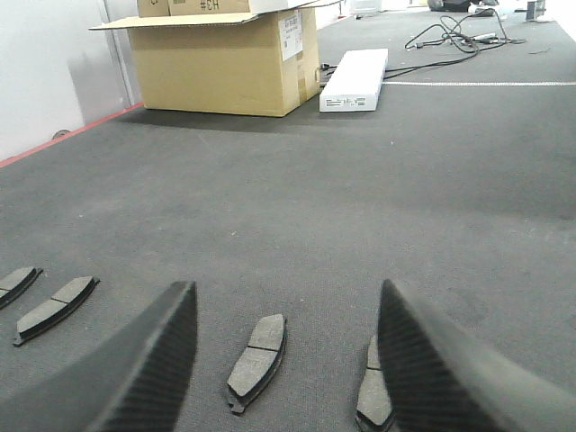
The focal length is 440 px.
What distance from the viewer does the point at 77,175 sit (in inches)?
35.68

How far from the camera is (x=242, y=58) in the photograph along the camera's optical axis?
43.20 inches

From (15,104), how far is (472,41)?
5.180 ft

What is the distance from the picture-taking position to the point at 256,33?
105.1cm

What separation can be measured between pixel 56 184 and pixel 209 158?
11.73 inches

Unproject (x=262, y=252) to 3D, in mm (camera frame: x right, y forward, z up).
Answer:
(-33, 594, -68)

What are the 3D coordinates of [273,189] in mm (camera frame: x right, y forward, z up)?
(-24, 765, 21)

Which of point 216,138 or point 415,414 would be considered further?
point 216,138

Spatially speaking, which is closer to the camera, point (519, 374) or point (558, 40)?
point (519, 374)

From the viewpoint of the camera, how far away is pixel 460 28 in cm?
212.4

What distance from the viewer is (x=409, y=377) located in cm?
9.9

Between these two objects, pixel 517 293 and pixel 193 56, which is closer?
pixel 517 293

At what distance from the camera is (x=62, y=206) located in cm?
78.3

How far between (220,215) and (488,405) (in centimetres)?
64.3

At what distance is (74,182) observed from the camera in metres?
0.87

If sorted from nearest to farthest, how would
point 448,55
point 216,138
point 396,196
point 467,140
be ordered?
1. point 396,196
2. point 467,140
3. point 216,138
4. point 448,55

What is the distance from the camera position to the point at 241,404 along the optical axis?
0.39 metres

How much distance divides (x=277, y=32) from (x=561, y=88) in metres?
0.72

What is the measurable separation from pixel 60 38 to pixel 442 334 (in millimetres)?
1322

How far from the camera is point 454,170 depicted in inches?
30.16

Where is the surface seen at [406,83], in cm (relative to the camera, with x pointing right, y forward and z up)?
(35.6, 132.7, 35.3)

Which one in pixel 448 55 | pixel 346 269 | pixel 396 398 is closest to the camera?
pixel 396 398

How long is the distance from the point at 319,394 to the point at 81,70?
3.831ft
